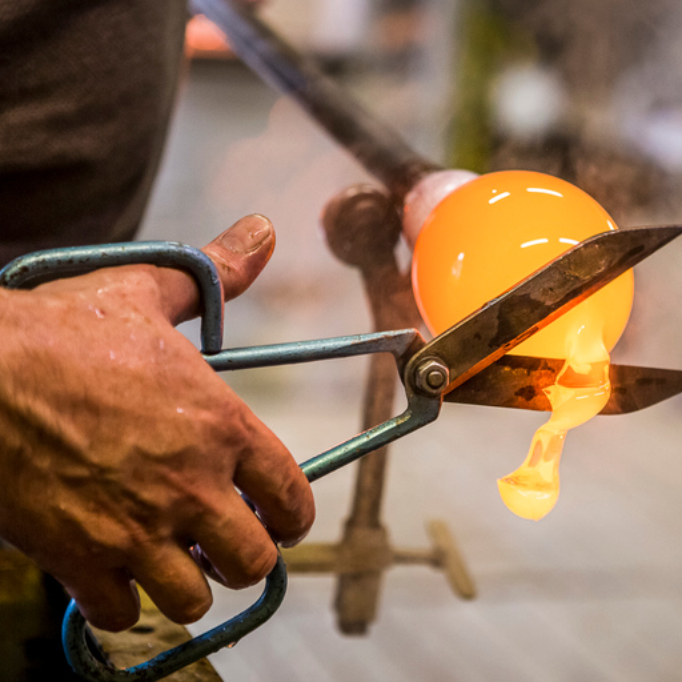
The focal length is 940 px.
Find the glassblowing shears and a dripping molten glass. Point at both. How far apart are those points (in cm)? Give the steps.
Glassblowing shears: pixel (420, 374), depth ~ 31.3 cm
Dripping molten glass: pixel (494, 264), depth ~ 31.4 cm
Difference across the image ~ 4.4 cm
Depth difference = 31.4 - 31.3 = 0.1 cm
Total distance = sqrt(difference across the image**2 + depth difference**2) = sqrt(4.4**2 + 0.1**2) = 4.4 cm
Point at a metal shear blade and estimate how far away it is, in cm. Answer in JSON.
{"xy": [540, 300], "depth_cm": 30.5}
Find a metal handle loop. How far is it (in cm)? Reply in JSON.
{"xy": [127, 255], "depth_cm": 28.9}
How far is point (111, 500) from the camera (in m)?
0.276
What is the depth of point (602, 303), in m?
0.317
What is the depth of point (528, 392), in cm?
33.0
